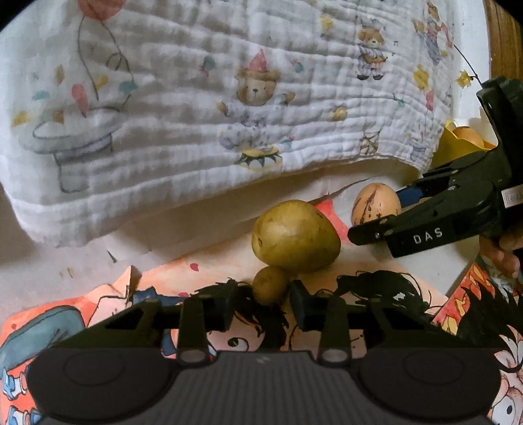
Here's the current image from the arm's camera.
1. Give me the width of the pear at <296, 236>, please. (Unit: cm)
6 centimetres
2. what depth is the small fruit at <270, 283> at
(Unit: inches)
6 inches
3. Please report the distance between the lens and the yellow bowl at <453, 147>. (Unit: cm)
24 centimetres
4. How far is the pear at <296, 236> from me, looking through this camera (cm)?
16 centimetres
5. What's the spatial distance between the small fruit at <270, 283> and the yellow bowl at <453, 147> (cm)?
31 centimetres
